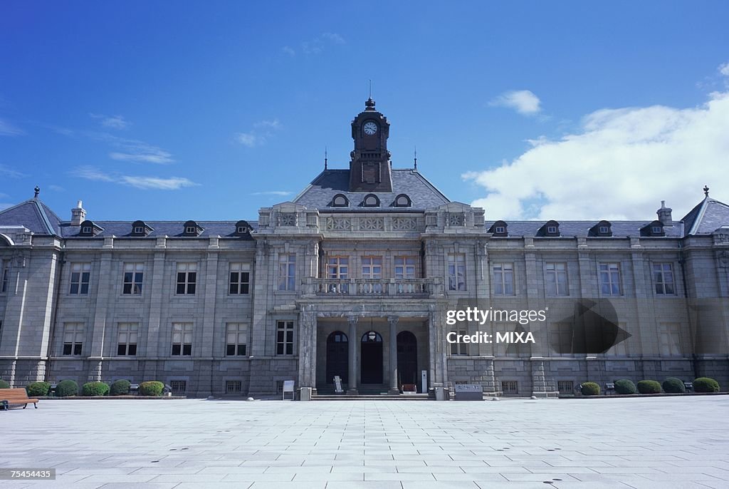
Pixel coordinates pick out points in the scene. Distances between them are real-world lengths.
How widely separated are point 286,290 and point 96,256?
54.3 feet

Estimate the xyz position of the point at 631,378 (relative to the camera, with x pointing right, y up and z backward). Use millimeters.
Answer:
(20582, -10277, -41969)

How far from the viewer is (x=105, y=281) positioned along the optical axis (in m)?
44.5

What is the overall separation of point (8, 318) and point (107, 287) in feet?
24.0

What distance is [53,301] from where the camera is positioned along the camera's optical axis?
43656 millimetres

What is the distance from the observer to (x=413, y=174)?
51.1 metres

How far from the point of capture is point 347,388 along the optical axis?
129ft

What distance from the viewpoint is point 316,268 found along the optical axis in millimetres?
42312

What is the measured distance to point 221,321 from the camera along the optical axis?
43906mm

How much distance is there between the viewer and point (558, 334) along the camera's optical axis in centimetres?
4312

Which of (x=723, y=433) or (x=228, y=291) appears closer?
(x=723, y=433)

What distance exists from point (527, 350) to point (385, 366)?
442 inches

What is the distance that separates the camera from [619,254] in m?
44.6

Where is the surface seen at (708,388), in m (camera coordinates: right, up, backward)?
(24.02, -10.01, -38.03)

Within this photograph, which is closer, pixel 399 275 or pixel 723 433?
pixel 723 433

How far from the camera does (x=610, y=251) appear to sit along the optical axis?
44406mm

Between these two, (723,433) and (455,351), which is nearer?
(723,433)

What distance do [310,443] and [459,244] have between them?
29.2 meters

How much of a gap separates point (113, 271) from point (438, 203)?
90.6ft

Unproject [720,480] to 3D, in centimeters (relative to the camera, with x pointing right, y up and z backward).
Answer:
(679, -448, -1038)

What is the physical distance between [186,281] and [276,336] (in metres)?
9.47
